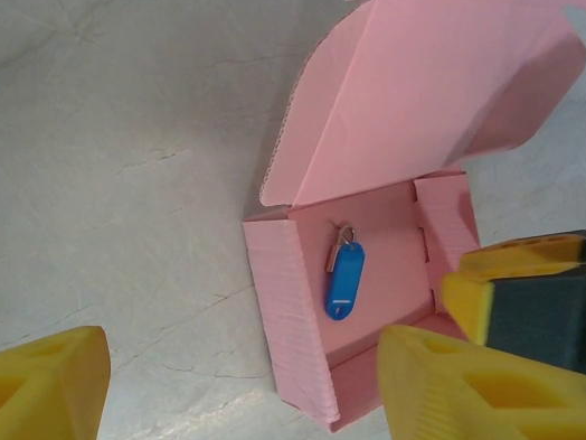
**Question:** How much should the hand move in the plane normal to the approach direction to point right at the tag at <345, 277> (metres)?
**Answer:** 0.063 metres to the right, 0.092 metres down

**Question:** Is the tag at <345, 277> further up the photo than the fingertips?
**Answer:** yes

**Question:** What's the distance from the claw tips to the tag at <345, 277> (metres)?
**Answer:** 0.180 metres

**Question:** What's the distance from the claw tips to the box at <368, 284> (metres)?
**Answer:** 0.215 metres

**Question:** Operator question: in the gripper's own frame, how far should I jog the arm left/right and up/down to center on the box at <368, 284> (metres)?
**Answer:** 0.085 metres to the right, 0.114 metres down

